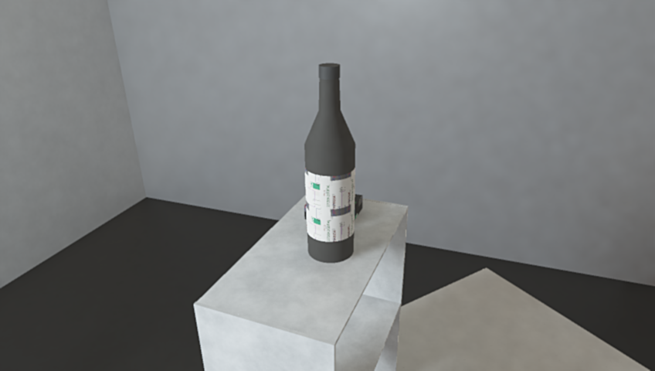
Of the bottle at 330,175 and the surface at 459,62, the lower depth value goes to the bottle at 330,175.
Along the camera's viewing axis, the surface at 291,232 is 80.8 centimetres out.
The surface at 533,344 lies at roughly 120.2 centimetres from the camera.
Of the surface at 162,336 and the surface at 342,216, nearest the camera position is the surface at 342,216.
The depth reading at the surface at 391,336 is 103.7 centimetres.
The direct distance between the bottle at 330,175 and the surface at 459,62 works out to 237.8 centimetres.
